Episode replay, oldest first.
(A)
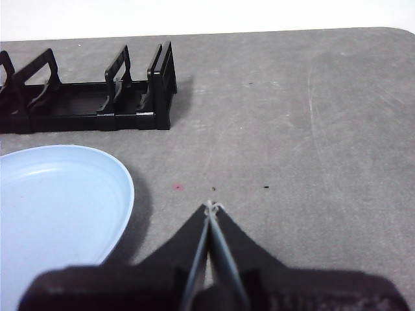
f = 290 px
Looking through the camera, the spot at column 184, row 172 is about 32 centimeters away.
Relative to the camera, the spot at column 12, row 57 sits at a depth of 63 centimeters.
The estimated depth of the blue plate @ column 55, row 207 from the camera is 28 centimeters.
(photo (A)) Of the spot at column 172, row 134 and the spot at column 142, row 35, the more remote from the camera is the spot at column 142, row 35.
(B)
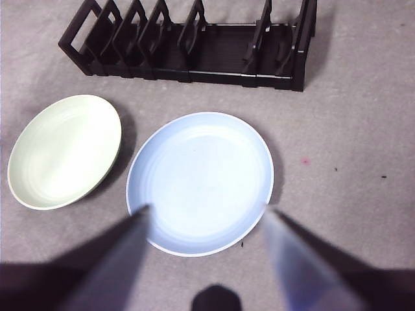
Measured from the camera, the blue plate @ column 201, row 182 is 40 centimeters away.
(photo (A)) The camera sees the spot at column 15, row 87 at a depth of 36 centimeters.
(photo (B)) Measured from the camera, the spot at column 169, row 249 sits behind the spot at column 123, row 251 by 26 centimeters.
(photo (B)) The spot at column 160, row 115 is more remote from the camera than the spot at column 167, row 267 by 11 centimeters.
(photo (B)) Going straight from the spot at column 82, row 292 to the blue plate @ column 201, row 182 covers 33 centimeters.
